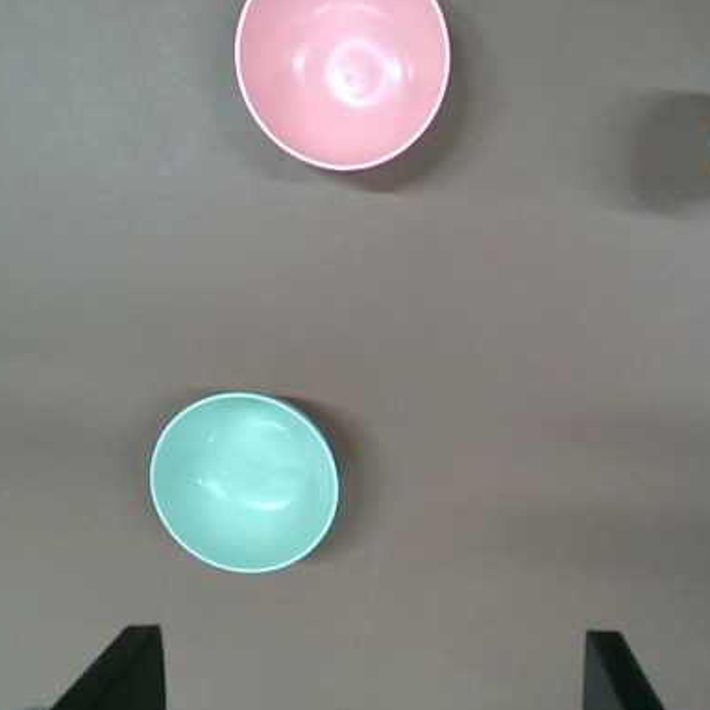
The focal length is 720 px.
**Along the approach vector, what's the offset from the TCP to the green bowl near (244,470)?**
roughly 388 mm

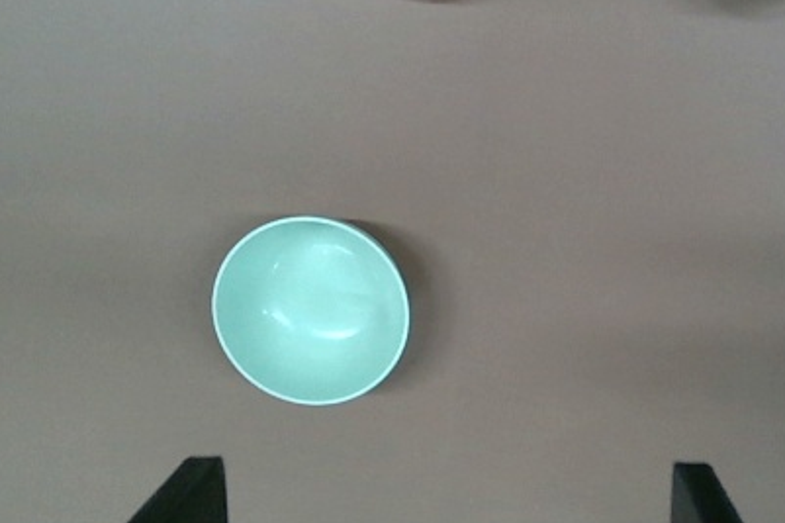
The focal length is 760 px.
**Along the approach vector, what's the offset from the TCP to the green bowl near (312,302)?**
roughly 395 mm

